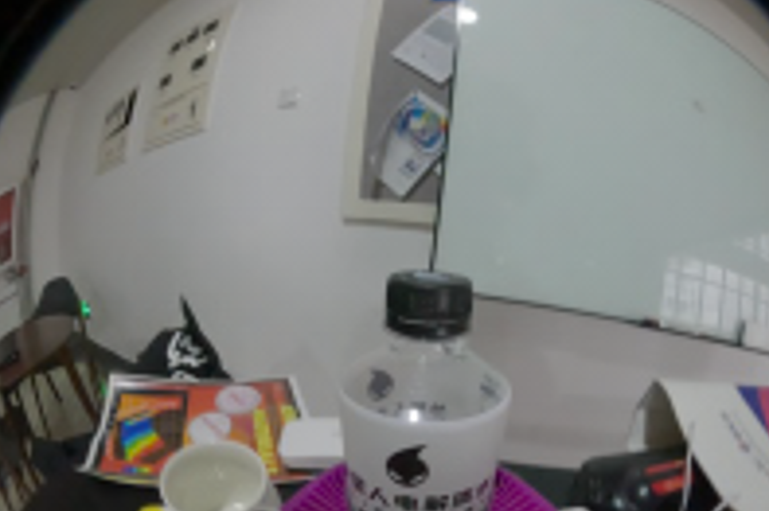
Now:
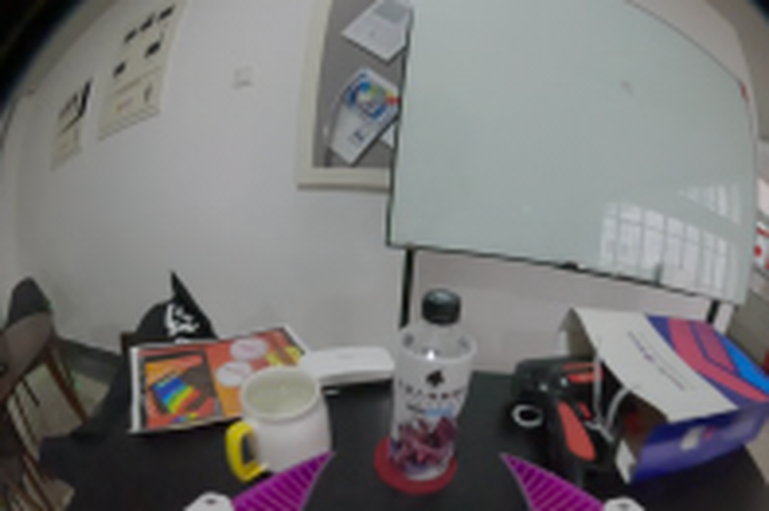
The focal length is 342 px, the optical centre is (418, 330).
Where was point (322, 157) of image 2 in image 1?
[369, 189]
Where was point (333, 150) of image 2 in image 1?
[382, 181]
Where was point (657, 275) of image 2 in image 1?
[740, 332]
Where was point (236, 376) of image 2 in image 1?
[209, 431]
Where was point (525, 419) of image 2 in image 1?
out of view
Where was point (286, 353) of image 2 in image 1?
[279, 411]
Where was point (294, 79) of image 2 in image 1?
[342, 103]
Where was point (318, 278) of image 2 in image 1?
[360, 323]
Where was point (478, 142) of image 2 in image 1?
[541, 165]
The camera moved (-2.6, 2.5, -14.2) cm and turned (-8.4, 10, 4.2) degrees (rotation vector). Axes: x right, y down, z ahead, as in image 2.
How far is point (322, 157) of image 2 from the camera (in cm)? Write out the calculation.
In image 1: (369, 189)
Lens distortion: too large to triangulate
Estimated depth: about 101.2 cm
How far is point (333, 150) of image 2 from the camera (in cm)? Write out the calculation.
In image 1: (382, 181)
Lens distortion: too large to triangulate
Estimated depth: about 99.9 cm
